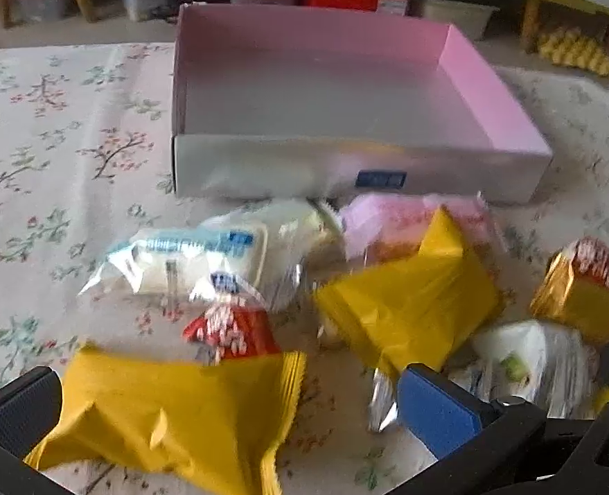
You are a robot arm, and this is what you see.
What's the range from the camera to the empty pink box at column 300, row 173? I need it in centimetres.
The z-distance from the camera to the empty pink box at column 300, row 173 is 29.9 cm.
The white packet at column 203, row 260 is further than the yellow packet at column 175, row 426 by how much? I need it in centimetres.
The range offset of the white packet at column 203, row 260 beyond the yellow packet at column 175, row 426 is 5.3 cm.
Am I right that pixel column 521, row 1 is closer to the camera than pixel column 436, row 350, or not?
no
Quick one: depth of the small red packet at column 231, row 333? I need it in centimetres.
The distance from the camera to the small red packet at column 231, row 333 is 22.7 cm.
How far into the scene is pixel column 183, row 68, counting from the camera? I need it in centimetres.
The picture puts pixel column 183, row 68 at a depth of 37.6 cm.
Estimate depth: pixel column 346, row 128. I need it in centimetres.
In camera coordinates, pixel column 346, row 128 has a depth of 37.7 cm.
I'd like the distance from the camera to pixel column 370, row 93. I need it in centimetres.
In camera coordinates, pixel column 370, row 93 has a depth of 41.0 cm.
